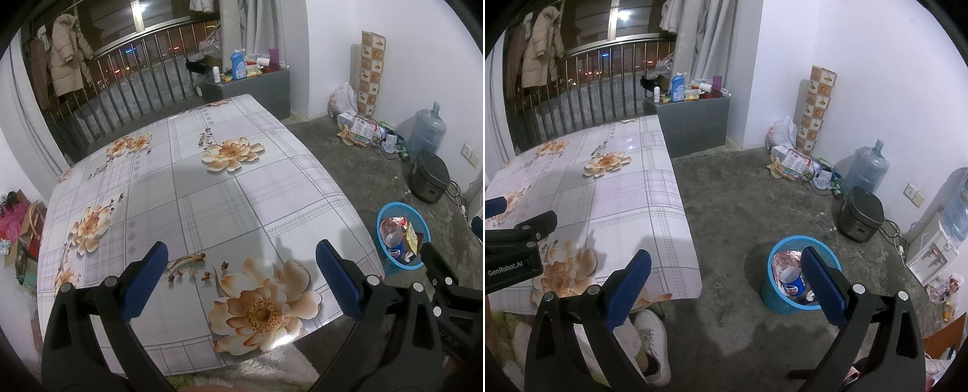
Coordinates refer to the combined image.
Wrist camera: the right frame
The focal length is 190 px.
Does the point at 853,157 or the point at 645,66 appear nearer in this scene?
the point at 853,157

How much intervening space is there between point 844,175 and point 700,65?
145.4 cm

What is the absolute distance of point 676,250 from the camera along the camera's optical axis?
0.714ft

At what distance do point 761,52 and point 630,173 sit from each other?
4.038 feet

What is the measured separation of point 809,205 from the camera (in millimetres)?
1019

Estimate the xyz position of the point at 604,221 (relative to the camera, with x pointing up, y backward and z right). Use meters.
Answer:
(-0.031, -0.221, -0.168)

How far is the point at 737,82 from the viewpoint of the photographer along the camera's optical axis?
1.218 m

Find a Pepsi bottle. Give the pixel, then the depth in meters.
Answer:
(793,282), 0.454 meters

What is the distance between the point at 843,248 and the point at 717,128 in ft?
3.792

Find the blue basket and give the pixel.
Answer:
(775, 301)

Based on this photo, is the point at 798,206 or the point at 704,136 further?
the point at 704,136

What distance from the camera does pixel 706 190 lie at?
103.7 centimetres

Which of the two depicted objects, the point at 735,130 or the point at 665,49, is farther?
the point at 665,49

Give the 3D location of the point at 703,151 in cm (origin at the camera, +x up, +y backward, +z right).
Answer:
(36.6, -137.7, -15.9)

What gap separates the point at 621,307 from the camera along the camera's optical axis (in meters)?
0.062

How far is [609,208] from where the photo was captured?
0.239 m

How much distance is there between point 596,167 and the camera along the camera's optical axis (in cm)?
31.6

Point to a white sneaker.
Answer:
[654, 337]

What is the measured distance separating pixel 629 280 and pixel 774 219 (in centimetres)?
89.3

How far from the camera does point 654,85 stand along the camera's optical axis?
1.495 meters
